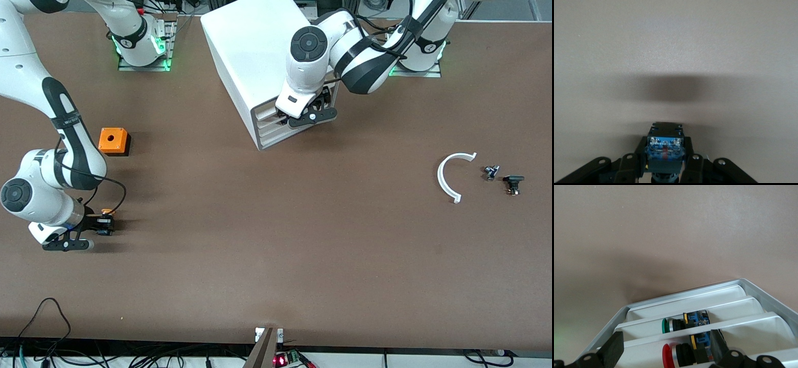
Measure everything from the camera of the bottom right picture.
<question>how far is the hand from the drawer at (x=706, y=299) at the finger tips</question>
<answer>16.3 centimeters</answer>
